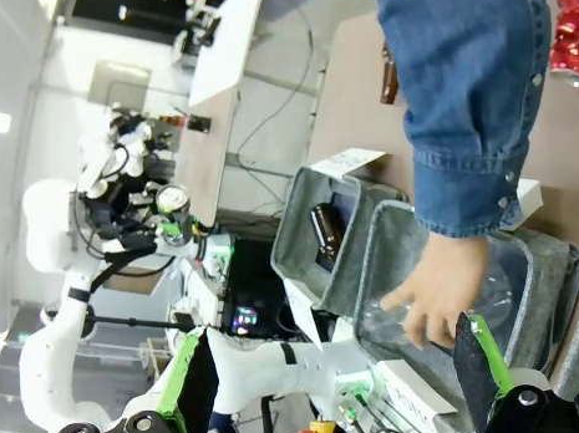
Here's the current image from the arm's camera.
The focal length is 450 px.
Q: What distance is point [55, 79] from the camera at? Use a full sentence.
A: Measured from the camera, point [55, 79] is 551.0 cm away.
Q: Is point [130, 44] farther from the camera than point [370, 356]? True or false?
A: True.
Q: how about point [120, 208], is it farther than 200 cm from the camera
True or false?
A: False.
